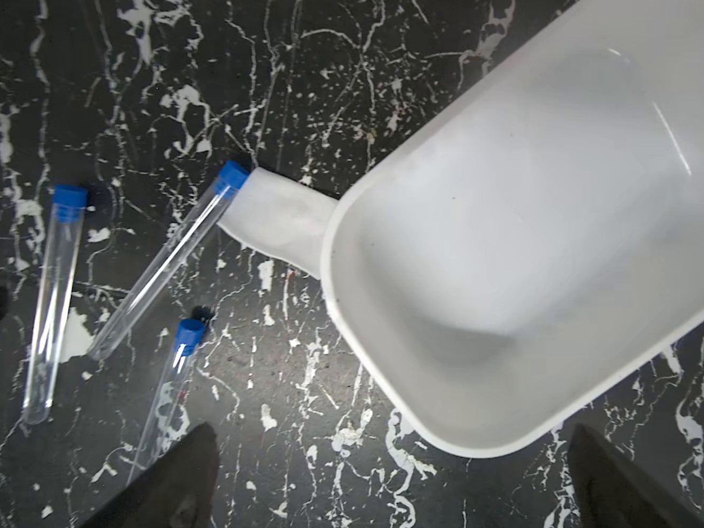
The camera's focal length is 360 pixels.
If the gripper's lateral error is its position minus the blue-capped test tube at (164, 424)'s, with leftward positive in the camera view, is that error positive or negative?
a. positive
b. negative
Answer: b
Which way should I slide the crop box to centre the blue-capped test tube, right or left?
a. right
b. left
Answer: b
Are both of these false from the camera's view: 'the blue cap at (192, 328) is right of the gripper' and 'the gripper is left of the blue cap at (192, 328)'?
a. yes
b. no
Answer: a
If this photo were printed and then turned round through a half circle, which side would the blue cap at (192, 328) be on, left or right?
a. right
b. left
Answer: a
